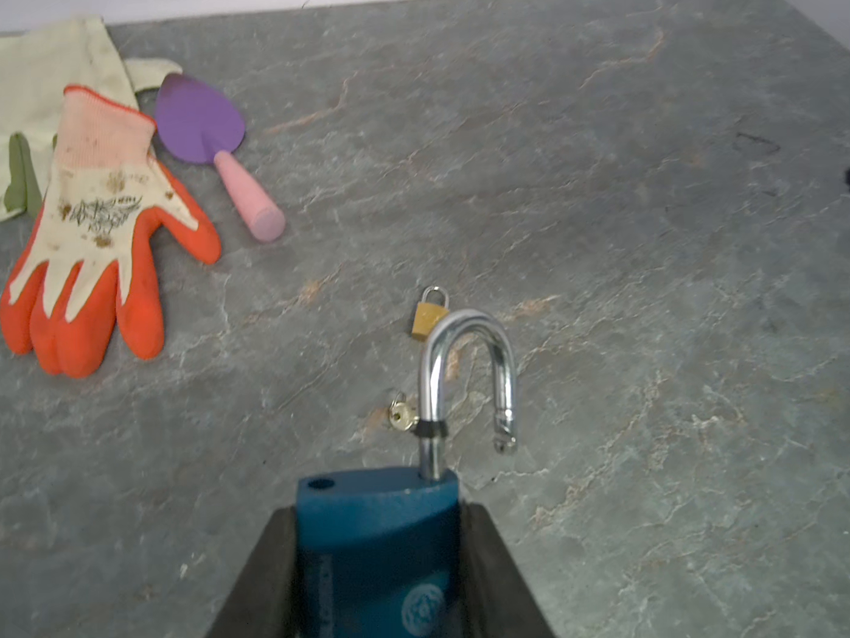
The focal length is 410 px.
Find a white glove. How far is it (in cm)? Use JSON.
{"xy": [31, 86], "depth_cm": 38.4}
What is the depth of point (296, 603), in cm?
8.2
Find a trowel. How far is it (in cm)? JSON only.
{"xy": [213, 143], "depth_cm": 36.3}
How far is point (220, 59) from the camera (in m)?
0.430
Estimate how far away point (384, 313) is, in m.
0.298
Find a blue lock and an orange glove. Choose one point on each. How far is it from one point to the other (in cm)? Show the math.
Blue lock: pixel (372, 579), depth: about 8.4 cm
Orange glove: pixel (95, 244), depth: about 29.1 cm
Difference in the image plane: about 21.6 cm
Depth difference = 29.1 - 8.4 = 20.7 cm
Distance = sqrt(difference in the image plane^2 + depth difference^2) = sqrt(21.6^2 + 20.7^2) = 29.9 cm
